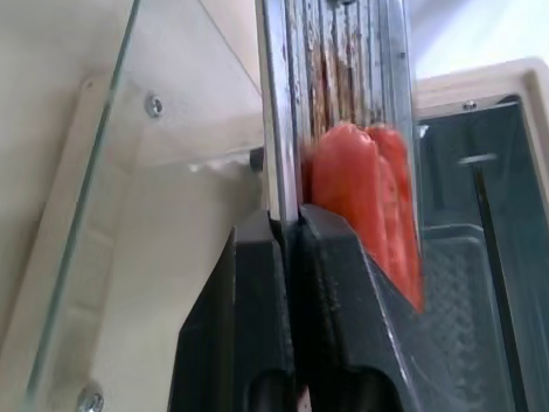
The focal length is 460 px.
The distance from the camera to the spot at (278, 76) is 0.089 m.
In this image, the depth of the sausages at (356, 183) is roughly 0.099 m.
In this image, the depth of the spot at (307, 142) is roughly 0.111 m.
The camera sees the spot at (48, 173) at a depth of 0.171 m.
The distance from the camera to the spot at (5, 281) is 0.148 m.
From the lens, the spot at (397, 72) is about 0.185 m away.
